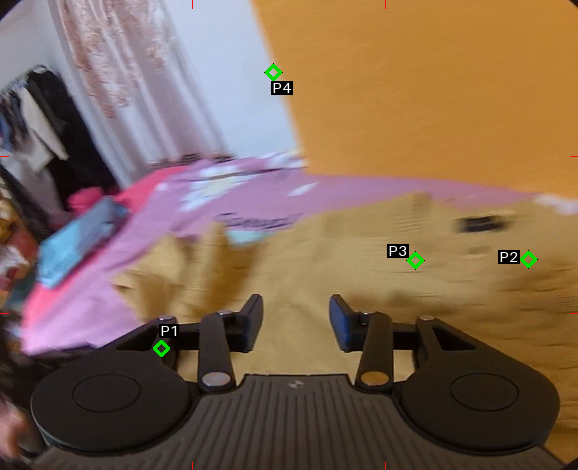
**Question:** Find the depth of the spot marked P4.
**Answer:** 392 mm

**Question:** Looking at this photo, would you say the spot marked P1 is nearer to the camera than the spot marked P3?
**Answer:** yes

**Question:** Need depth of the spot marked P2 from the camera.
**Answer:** 187 mm

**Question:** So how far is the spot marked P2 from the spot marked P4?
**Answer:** 445 mm

